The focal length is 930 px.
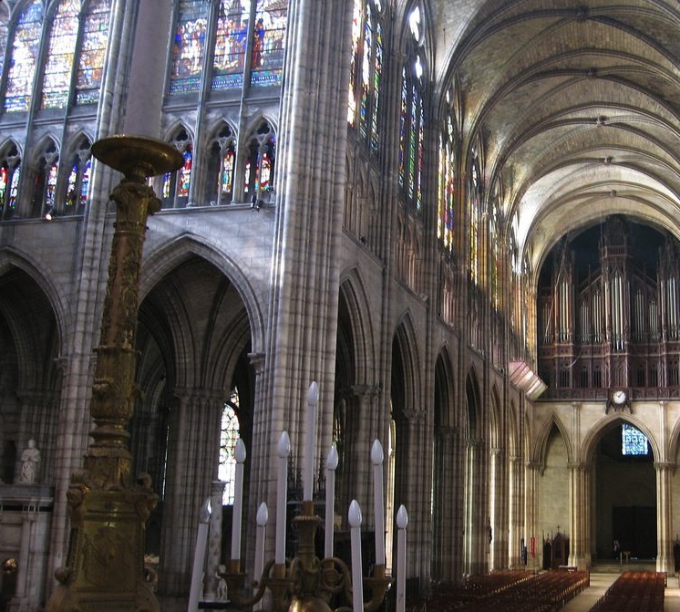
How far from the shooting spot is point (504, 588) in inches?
1077

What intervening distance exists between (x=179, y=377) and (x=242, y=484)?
1995cm

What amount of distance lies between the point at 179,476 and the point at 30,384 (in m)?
4.64

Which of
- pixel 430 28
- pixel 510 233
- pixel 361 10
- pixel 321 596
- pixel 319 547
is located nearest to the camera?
pixel 321 596

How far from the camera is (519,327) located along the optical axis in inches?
1819

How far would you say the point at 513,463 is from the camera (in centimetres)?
4489

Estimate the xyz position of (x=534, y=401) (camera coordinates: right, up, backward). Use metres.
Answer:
(10.15, -4.99, -48.00)

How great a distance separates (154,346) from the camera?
92.5 ft

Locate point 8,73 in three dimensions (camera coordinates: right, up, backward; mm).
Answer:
(-8232, 5780, -23336)

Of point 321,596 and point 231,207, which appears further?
point 231,207

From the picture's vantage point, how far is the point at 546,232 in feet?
166

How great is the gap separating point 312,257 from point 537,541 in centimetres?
3296

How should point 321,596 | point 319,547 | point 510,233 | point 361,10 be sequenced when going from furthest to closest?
point 510,233
point 361,10
point 319,547
point 321,596

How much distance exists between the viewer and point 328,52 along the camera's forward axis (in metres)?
20.5

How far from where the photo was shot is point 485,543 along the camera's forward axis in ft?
121

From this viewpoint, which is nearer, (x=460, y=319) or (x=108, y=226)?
(x=108, y=226)

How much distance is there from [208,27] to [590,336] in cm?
3147

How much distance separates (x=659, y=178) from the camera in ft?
140

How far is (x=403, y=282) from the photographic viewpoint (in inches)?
1053

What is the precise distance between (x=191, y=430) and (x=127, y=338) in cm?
1949

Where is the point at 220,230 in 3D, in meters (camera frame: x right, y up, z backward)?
(-2.64, 1.67, -20.52)

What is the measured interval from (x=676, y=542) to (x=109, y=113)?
3656 centimetres
